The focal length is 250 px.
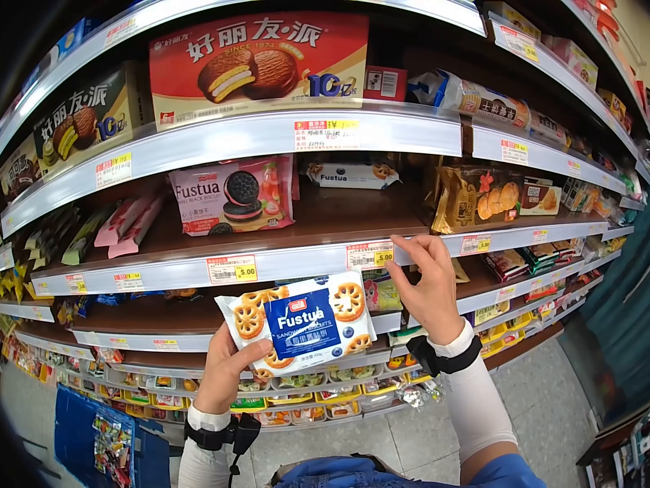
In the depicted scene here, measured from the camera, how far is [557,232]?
15.77 inches

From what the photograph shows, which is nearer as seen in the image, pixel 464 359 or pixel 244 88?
pixel 244 88

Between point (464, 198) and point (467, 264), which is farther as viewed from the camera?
point (467, 264)

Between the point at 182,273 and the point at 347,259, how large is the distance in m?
0.24

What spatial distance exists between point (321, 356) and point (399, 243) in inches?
6.82

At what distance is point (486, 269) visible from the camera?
546 millimetres

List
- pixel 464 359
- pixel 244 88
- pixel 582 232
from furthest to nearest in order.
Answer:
pixel 582 232
pixel 464 359
pixel 244 88

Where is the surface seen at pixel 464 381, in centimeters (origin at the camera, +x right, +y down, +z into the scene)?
(18.0, 18.2, 25.4)

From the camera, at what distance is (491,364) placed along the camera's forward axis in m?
1.28

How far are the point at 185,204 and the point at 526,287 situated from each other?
828 mm

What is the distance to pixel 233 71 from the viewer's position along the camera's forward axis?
0.20m

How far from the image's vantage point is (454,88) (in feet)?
0.87

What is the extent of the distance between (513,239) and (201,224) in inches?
21.48

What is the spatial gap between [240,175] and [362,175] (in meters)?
0.22

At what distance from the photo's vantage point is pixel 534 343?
1.29 metres

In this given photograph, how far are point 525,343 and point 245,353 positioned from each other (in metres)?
1.93

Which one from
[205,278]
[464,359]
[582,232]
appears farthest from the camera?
[582,232]

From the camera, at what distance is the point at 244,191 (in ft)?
1.07

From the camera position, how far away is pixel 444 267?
0.917 feet

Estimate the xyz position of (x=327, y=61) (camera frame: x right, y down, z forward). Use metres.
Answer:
(-0.003, -0.193, 0.211)

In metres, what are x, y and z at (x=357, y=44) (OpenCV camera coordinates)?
(0.027, -0.212, 0.200)

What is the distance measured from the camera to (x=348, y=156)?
0.46 m
